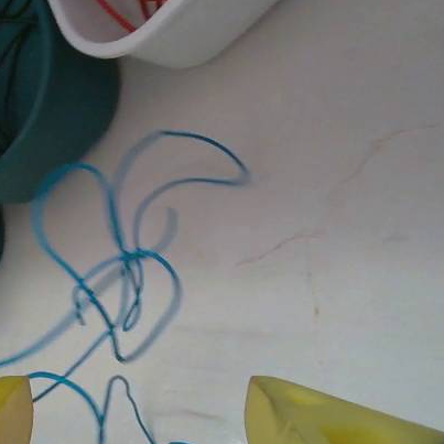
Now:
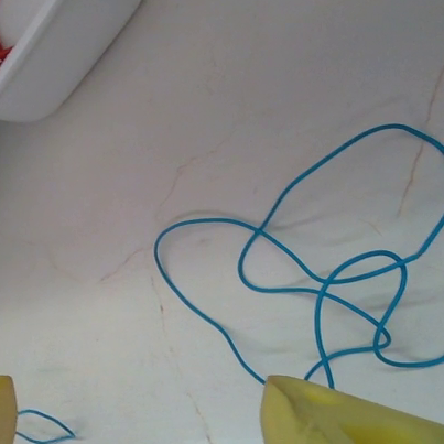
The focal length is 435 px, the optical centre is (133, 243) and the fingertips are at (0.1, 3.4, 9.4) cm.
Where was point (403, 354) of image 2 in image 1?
out of view
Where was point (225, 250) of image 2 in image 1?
[422, 253]
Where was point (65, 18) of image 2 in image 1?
out of view
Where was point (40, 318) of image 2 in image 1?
[152, 294]
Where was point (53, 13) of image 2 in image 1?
out of view
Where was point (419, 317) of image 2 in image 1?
out of view
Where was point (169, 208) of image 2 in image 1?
[351, 191]
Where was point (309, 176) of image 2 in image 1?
out of view
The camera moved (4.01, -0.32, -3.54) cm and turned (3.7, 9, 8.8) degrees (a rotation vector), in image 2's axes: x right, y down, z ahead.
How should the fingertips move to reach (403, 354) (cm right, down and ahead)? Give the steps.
Same point in image 1: out of view, so can't triangulate
Estimated depth ≈ 17.6 cm
Right of the camera ≈ 11.1 cm
Down from the camera ≈ 4.5 cm
Offset = (right, down, depth) - fingertips = (11.1, 4.5, 17.6) - (0.1, 3.4, 9.4) = (11.0, 1.1, 8.2) cm
Would closing now pinch that exact spot? no
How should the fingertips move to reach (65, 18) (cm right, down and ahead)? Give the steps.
Same point in image 1: out of view, so can't triangulate
Estimated depth ≈ 19.9 cm
Right of the camera = (x - centre x) · depth / focal length = (65 - 133) · 19.9 / 435 = -3.1 cm
Down from the camera = (y - centre y) · depth / focal length = (18 - 243) · 19.9 / 435 = -10.3 cm
Offset = (right, down, depth) - fingertips = (-3.1, -10.3, 19.9) - (0.1, 3.4, 9.4) = (-3.2, -13.7, 10.5) cm
Would closing now pinch that exact spot? no
